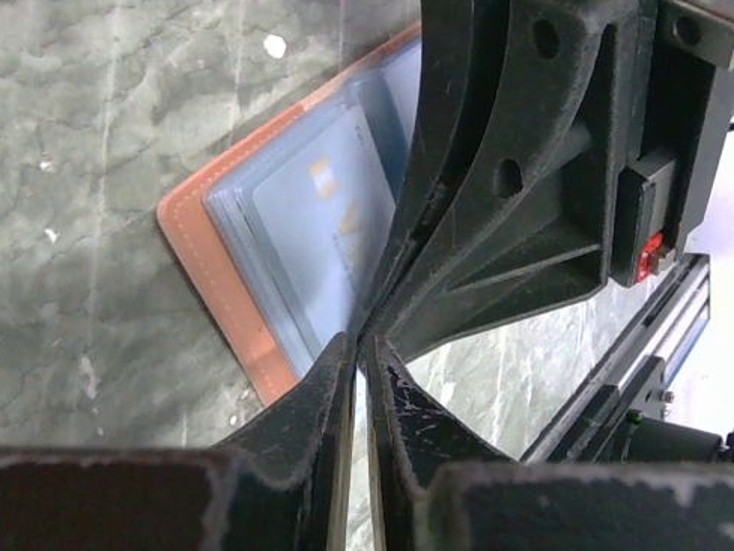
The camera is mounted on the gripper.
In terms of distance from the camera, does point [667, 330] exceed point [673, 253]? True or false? True
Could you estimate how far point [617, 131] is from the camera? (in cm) 13.2cm
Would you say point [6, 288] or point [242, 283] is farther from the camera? Point [242, 283]
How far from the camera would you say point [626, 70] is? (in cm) 11.9cm
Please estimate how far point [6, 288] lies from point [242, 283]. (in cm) 5.6cm
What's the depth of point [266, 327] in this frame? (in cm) 16.7cm
